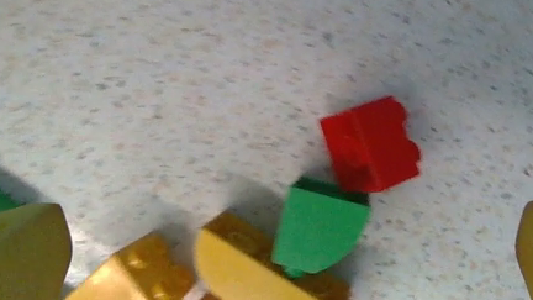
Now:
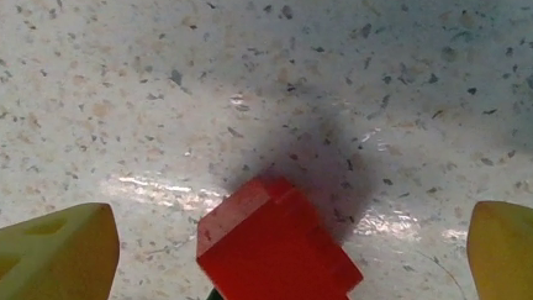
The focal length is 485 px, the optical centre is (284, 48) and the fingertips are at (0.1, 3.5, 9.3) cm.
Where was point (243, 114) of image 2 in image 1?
[361, 68]
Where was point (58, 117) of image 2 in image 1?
[237, 41]
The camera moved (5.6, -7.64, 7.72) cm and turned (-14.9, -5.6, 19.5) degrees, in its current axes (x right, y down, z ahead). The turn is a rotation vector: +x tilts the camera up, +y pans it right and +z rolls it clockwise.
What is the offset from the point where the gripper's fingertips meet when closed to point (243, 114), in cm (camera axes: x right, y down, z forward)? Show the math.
In image 1: (361, 68)
Lens distortion: small
Without the rotation = (361, 68) rotated by (14.9, 5.6, -19.5) degrees = (393, -95)
Shift in y = -95 - 114 = -209 px
Pixels from centre = -95 - 48 = -143 px
Depth = (focal length · move down - pixels from centre · move ahead) / shift = (485 · (-7.64) - (-143) · 7.72) / (-209) = (-3705.4 - (-1103.96)) / (-209) = -2601.44 / (-209) = 12.4 cm
Right of the camera = (x - centre x) · depth / focal length = (243 - 284) · 12.4 / 485 = -1.0 cm
Down from the camera = (y - centre y) · depth / focal length = (114 - 48) · 12.4 / 485 = 1.7 cm
From the fingertips = (right, down, depth) - fingertips = (-1.0, 1.7, 12.4) - (0.1, 3.5, 9.3) = (-1.1, -1.8, 3.1) cm
Would closing now pinch that exact spot? no
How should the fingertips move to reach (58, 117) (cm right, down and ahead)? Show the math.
In image 1: (237, 41)
Lens distortion: small
Without the rotation = (237, 41) rotated by (14.9, 5.6, -19.5) degrees = (262, -77)
Shift in x = 262 - 58 = 204 px
Pixels from centre = 262 - 284 = -22 px
Depth = (focal length · move right - pixels from centre · move ahead) / shift = (485 · 5.6 - (-22) · 7.72) / 204 = (2716 - (-169.84)) / 204 = 2885.84 / 204 = 14.1 cm
Right of the camera = (x - centre x) · depth / focal length = (58 - 284) · 14.1 / 485 = -6.6 cm
Down from the camera = (y - centre y) · depth / focal length = (117 - 48) · 14.1 / 485 = 2.0 cm
From the fingertips = (right, down, depth) - fingertips = (-6.6, 2.0, 14.1) - (0.1, 3.5, 9.3) = (-6.7, -1.5, 4.8) cm
Would closing now pinch that exact spot? no
